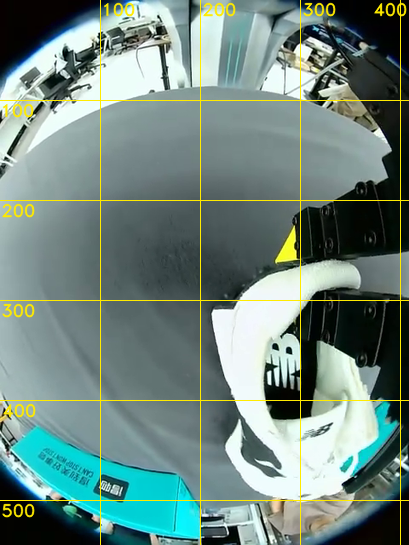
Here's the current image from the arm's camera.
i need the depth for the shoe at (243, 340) About 8.5 centimeters.
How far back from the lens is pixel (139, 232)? About 16.8 centimeters.
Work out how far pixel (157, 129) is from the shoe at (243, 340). About 26.0 centimeters.
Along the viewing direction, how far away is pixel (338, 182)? About 17.9 centimeters.
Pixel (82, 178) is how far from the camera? About 17.0 centimeters.
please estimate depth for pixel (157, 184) About 17.1 centimeters.
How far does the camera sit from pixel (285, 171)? About 17.6 centimeters.
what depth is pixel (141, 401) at About 15.8 centimeters.
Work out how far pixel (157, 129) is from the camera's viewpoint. About 17.6 centimeters.
